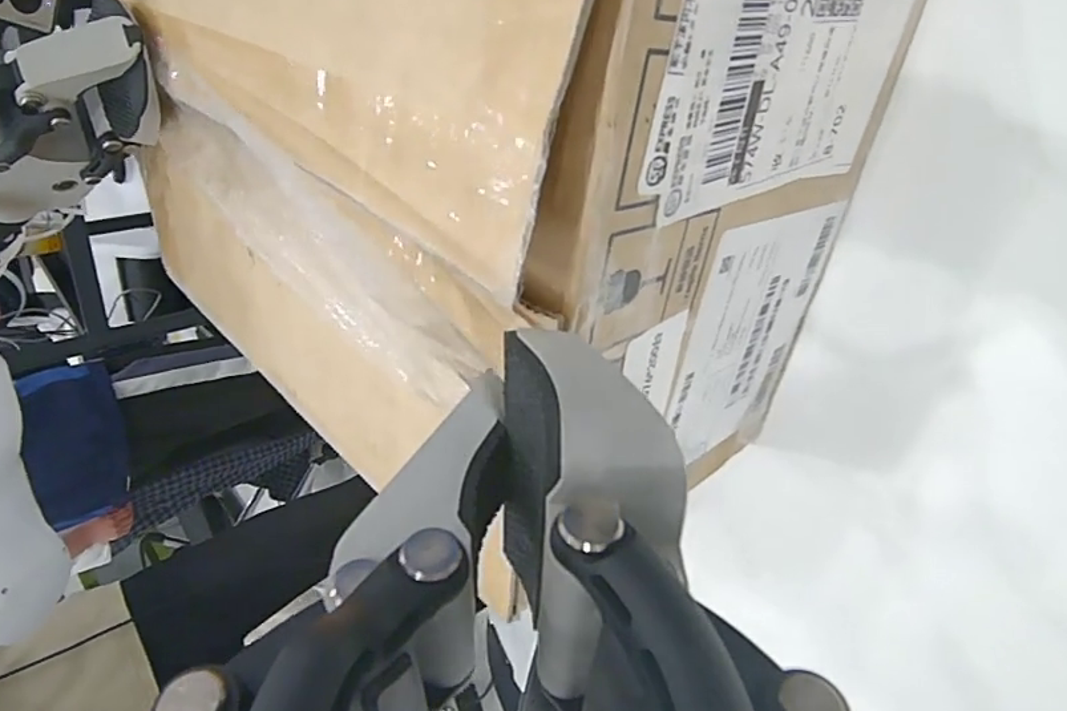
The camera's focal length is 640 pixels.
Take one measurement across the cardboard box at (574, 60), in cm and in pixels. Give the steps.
Actual size: about 28.0 cm
Opposite edges: (161, 66), (901, 57)
Size in pixels = sqrt((901 - 161)^2 + (66 - 57)^2) = 740 px
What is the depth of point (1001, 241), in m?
0.211
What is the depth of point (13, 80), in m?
0.242
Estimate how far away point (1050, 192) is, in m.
0.197
